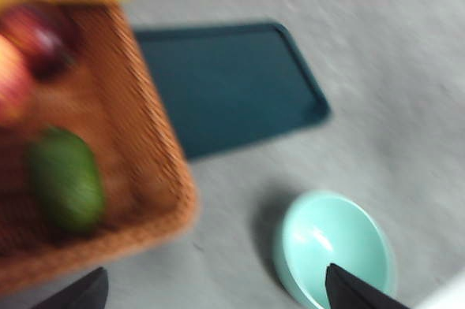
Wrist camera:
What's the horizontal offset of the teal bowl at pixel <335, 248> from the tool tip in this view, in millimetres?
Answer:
130mm right
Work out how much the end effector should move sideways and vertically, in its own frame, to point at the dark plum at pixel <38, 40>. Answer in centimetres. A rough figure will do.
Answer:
15cm left, 8cm up
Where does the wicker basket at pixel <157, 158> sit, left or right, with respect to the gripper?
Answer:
left
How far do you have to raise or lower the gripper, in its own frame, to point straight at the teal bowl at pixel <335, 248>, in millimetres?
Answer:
133mm down
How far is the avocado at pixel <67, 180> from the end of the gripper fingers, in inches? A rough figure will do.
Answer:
roughly 7in
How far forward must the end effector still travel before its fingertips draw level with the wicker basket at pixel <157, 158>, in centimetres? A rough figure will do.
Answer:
roughly 20cm
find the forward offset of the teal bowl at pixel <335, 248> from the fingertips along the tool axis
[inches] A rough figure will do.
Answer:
roughly 10in
